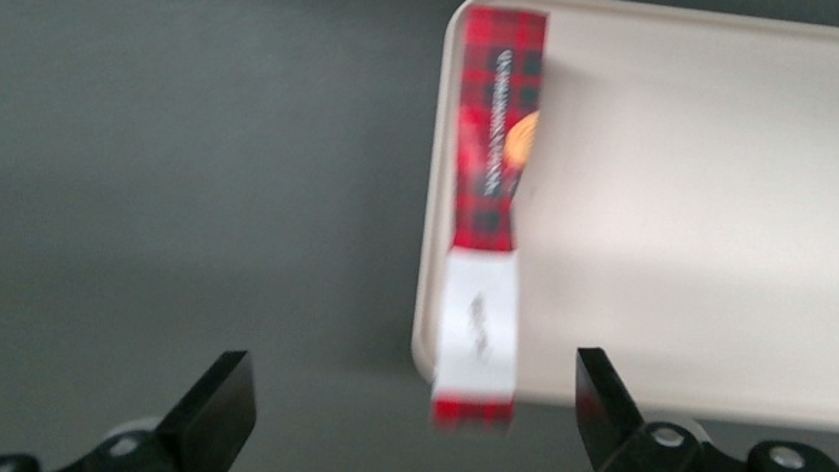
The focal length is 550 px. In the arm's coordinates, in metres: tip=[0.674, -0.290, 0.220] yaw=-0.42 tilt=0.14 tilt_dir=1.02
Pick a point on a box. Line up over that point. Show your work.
Box: at (489, 213)
Spot straight below the gripper: (426, 244)
Offset right in the picture ≈ 0.034 m
Offset up in the picture ≈ 0.030 m
Picture right, in the arm's axes = (cos(yaw), sin(yaw)) = (cos(-0.42), sin(-0.42)) = (0.913, -0.408)
Picture up, in the arm's axes = (-sin(yaw), cos(yaw)) = (0.408, 0.913)
Move = offset right × picture right + offset up × picture up = 0.034 × (0.913, -0.408) + 0.030 × (0.408, 0.913) = (0.043, 0.014) m
New position = tip + move = (0.674, -0.290) + (0.043, 0.014) = (0.717, -0.276) m
Length of the move = √(0.043² + 0.014²) = 0.045 m
Already lined up (within 0.02 m)? 0.045 ≥ 0.02, so no
